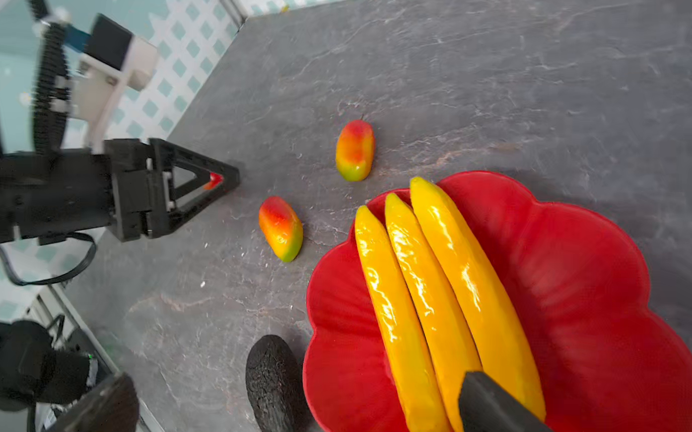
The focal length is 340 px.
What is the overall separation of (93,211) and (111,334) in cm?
37.3

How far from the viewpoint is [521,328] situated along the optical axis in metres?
0.272

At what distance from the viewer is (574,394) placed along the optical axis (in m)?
0.263

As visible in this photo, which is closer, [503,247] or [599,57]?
[503,247]

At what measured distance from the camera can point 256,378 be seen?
1.021 feet

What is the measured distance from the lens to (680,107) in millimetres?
338

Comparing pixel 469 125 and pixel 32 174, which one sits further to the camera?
pixel 469 125

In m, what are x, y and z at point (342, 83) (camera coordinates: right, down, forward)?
(-0.009, -0.198, 0.537)

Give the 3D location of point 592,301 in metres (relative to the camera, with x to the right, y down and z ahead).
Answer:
(0.172, 0.056, 0.271)

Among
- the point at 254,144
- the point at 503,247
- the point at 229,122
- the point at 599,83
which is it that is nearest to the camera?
the point at 503,247

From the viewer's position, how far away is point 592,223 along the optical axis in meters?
0.271

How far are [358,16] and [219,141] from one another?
32.8cm

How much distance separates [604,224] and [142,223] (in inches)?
12.80

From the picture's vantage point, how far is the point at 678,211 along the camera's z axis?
0.303m

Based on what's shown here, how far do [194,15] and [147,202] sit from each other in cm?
73.9

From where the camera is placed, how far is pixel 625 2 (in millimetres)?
408

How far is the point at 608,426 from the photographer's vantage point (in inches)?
9.34

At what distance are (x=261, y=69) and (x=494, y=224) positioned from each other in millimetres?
537

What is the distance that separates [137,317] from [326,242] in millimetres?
321

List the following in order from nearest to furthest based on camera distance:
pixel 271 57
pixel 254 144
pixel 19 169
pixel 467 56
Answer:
pixel 19 169, pixel 467 56, pixel 254 144, pixel 271 57

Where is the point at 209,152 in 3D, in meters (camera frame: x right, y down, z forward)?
(-0.259, -0.113, 0.604)

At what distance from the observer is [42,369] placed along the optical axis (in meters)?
0.380
